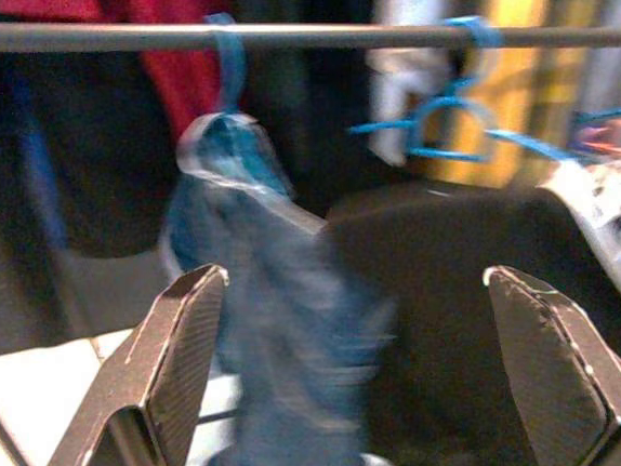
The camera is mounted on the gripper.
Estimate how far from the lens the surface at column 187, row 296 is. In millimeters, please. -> Somewhere near 88 mm.
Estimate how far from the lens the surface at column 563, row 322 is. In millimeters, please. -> Somewhere near 78 mm.
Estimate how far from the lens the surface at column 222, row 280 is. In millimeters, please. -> Somewhere near 112 mm.
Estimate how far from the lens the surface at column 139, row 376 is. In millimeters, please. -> Somewhere near 71 mm.
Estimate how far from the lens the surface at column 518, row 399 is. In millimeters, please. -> Somewhere near 94 mm.
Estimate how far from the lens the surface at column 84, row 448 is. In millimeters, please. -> Somewhere near 63 mm.
